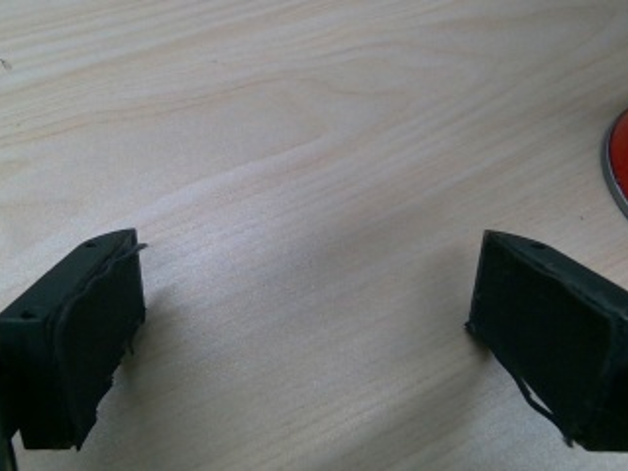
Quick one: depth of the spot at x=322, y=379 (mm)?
About 97 millimetres
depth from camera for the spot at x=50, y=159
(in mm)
About 118 millimetres
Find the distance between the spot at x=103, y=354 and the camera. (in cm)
About 6.7 centimetres
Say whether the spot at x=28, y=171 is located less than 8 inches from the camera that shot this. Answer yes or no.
Yes
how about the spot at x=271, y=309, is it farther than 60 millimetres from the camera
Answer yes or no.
Yes
